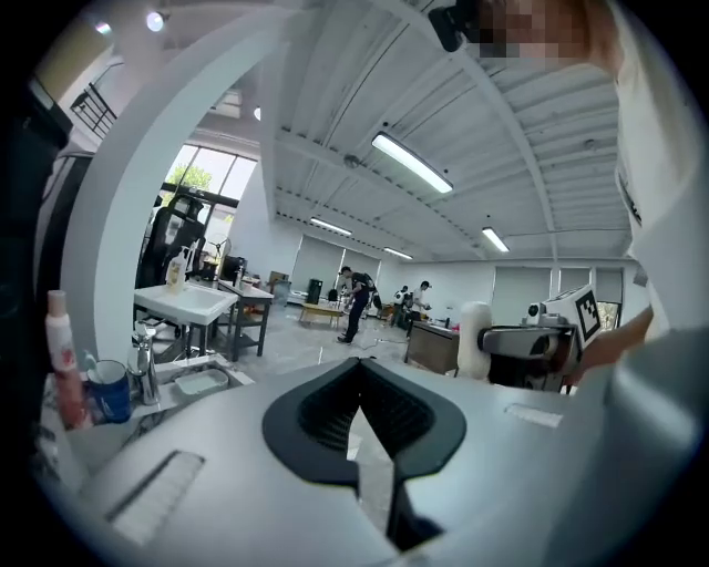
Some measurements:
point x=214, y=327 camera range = 1.66 metres
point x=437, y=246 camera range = 4.60 metres
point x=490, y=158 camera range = 1.39 metres
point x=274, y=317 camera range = 3.45 metres
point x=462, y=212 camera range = 2.66 metres
